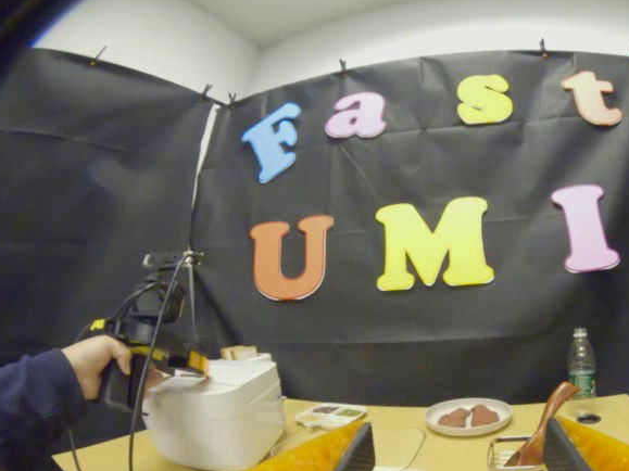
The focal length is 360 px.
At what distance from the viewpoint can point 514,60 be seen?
1075 millimetres

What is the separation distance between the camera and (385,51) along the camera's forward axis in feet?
4.565

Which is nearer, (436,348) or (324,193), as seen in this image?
(436,348)

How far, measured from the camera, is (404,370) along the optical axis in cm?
93.2

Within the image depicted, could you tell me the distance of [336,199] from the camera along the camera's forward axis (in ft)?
3.905

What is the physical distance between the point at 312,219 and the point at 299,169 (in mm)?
240

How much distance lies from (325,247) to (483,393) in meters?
0.723

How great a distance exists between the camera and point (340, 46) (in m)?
1.828

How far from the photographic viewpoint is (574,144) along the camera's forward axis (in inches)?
34.34

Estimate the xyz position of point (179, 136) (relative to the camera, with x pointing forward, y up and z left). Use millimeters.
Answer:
(1355, 482, 616)

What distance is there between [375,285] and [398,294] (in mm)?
79

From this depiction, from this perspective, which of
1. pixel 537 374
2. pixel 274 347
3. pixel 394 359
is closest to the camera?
pixel 537 374

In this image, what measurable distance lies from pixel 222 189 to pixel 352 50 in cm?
118.3

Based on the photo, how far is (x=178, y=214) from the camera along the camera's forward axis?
129.1 centimetres

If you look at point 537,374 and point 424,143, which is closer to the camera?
point 537,374

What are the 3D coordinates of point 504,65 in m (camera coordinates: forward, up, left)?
(1.089, 0.816, -0.650)

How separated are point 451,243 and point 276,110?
39.48 inches

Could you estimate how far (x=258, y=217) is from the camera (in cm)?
130.6

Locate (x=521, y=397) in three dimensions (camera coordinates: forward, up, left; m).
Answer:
(0.749, -0.527, -0.561)

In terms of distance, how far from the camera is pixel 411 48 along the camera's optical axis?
4.474 feet

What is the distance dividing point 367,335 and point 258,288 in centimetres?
44.4

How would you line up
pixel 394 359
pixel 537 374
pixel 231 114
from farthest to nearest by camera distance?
pixel 231 114 > pixel 394 359 > pixel 537 374

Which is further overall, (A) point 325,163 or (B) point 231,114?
(B) point 231,114
